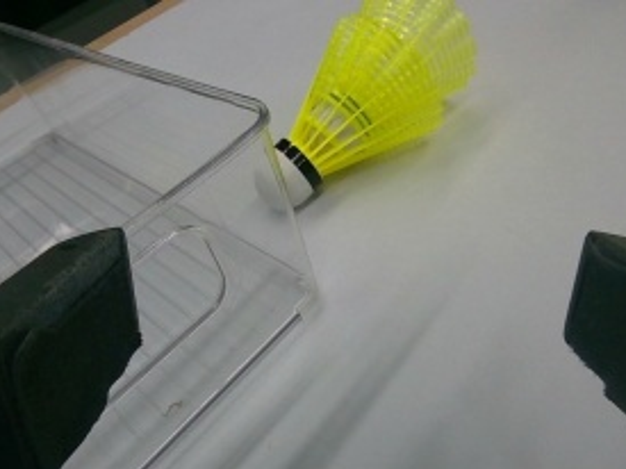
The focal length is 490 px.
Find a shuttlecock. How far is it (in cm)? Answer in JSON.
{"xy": [383, 85], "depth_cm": 21.0}
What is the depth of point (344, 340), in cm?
17.1
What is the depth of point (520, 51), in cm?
27.4
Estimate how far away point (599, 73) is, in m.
0.243
